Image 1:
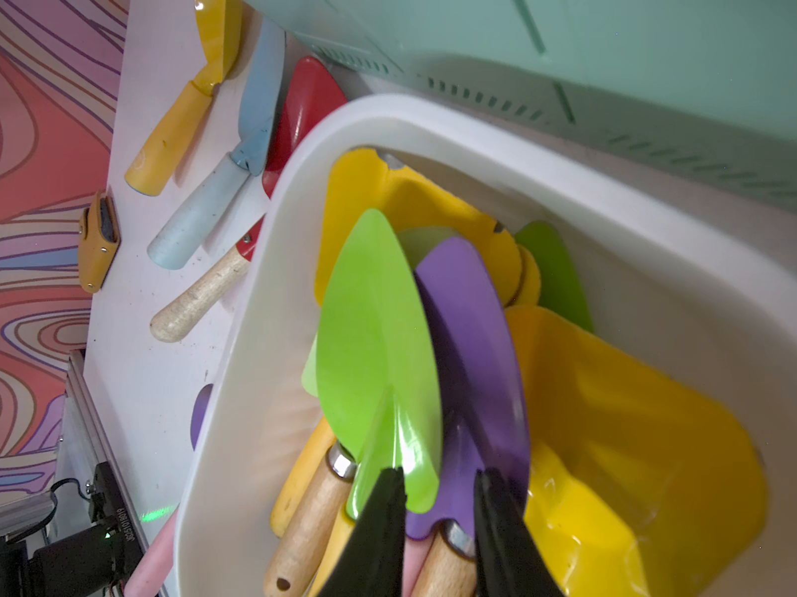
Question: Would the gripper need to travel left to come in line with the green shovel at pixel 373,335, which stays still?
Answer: Yes.

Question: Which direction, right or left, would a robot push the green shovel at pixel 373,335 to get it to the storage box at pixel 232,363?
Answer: Left.

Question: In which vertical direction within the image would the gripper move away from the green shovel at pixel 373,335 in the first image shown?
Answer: Down.

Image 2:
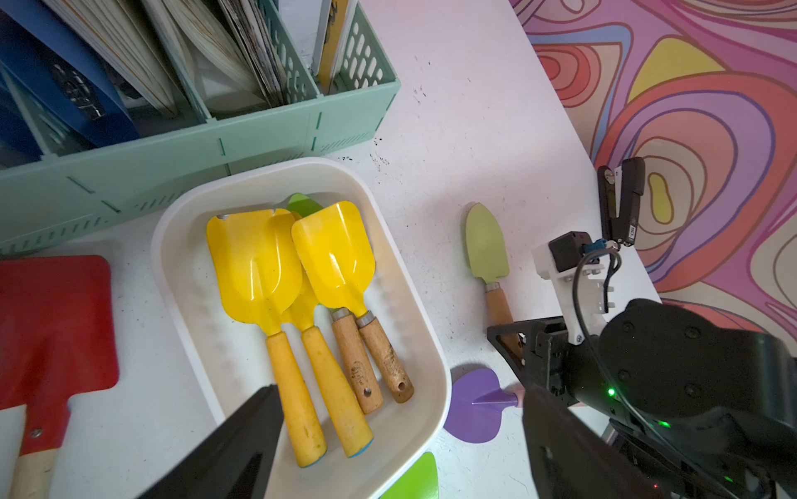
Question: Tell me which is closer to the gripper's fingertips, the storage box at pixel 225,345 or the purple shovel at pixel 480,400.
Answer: The storage box.

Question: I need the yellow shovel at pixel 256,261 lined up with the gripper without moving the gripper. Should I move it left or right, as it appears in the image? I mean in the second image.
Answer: Right.

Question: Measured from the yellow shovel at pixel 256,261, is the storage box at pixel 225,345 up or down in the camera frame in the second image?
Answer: Down.

